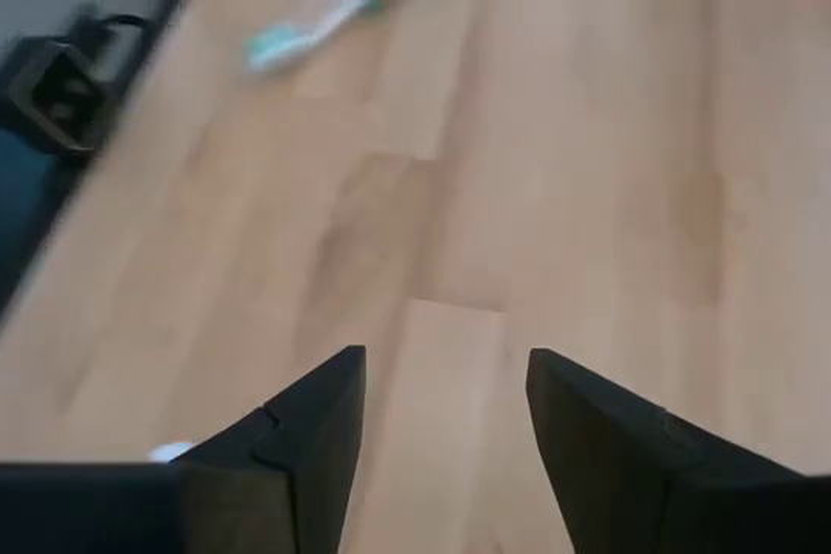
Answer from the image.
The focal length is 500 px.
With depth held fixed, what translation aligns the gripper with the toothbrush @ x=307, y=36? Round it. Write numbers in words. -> left seven centimetres; up nine centimetres
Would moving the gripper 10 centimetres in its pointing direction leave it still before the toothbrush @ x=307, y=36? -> yes
